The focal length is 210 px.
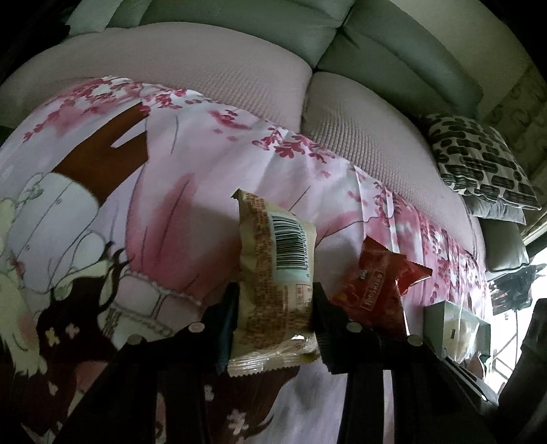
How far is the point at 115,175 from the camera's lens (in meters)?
0.120

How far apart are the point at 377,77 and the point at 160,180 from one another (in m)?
0.801

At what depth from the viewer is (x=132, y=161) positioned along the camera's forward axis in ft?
0.428

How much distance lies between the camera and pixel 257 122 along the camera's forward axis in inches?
8.34

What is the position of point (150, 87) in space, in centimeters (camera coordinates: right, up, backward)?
(-15.3, 18.6, -18.0)

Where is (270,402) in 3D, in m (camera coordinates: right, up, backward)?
(-0.002, -0.109, -0.105)

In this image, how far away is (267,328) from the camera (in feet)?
0.299

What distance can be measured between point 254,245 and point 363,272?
0.231 feet

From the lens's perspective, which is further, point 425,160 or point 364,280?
point 425,160

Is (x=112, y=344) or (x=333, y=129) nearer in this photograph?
(x=112, y=344)

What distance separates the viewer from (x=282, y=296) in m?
0.097

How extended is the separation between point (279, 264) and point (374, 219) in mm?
160

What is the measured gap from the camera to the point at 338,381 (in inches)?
4.92

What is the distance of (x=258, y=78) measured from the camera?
0.304 m

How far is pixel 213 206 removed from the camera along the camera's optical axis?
146mm

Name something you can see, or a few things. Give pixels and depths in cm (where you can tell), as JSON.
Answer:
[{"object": "beige crinkled-plastic snack packet", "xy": [275, 270], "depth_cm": 10.2}, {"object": "clear plastic bag", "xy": [456, 327]}, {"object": "black-and-white patterned pillow", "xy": [479, 160]}, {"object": "pink-grey sofa seat cushion", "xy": [191, 58]}]

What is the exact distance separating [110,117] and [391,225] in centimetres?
33.4

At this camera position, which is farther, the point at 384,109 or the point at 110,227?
the point at 384,109
